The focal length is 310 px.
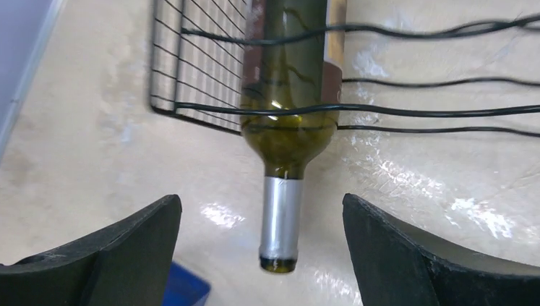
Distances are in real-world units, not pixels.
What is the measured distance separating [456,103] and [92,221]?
0.373 m

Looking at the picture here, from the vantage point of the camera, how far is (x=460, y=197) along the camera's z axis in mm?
247

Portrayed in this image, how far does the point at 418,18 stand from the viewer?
26.0 cm

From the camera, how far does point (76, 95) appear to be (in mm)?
353

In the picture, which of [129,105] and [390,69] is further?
[129,105]

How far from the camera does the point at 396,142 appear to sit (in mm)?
261

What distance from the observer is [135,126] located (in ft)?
1.080

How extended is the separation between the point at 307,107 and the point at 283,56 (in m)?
0.037

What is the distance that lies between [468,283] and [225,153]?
10.02 inches

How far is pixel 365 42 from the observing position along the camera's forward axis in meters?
0.270

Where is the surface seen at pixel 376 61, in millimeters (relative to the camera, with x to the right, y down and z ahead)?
(89, -76, 267)

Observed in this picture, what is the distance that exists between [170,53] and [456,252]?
303 mm

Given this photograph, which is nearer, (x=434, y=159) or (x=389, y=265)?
(x=389, y=265)

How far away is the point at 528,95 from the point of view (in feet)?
0.782

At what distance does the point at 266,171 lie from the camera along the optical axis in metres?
0.228

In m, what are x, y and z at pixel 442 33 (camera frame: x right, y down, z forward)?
(0.138, -0.095, 0.255)

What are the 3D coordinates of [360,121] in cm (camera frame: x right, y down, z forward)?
(7.7, -2.6, 26.9)

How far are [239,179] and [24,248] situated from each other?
0.290 m

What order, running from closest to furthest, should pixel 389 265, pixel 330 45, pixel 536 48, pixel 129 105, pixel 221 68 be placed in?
pixel 389 265, pixel 330 45, pixel 536 48, pixel 221 68, pixel 129 105

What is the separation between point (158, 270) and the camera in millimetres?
116

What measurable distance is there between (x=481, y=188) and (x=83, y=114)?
395mm

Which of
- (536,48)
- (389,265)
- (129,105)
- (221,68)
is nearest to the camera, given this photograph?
(389,265)

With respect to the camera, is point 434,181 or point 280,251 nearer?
point 280,251
